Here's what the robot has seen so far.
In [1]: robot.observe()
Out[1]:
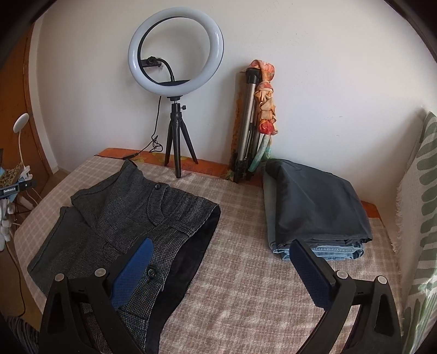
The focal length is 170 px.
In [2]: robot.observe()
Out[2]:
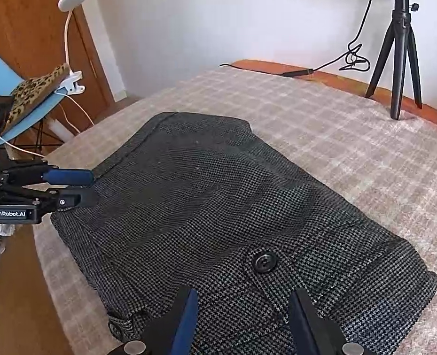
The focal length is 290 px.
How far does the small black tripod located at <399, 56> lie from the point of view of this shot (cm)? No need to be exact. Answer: Approximately 36 cm.
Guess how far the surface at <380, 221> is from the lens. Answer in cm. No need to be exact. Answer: Approximately 25 cm.
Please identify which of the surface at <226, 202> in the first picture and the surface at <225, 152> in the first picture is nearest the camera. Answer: The surface at <226, 202> in the first picture.
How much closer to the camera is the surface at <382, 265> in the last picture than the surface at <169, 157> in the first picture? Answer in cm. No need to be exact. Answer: 33 cm.
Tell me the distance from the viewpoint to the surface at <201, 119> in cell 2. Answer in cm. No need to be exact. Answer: Approximately 42 cm.
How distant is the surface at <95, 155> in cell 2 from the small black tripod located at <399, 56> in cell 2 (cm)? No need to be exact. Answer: Approximately 53 cm.
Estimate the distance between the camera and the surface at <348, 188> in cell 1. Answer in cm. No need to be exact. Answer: Approximately 34 cm.
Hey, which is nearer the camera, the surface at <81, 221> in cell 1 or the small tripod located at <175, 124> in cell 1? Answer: The surface at <81, 221> in cell 1.
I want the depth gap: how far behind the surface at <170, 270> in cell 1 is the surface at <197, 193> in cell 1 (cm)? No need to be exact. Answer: Approximately 17 cm.
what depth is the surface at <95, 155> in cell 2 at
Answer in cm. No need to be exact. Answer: Approximately 48 cm.
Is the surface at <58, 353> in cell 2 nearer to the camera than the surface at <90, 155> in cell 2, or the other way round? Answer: The surface at <58, 353> in cell 2.
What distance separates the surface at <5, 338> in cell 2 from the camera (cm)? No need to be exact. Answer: Approximately 23 cm.
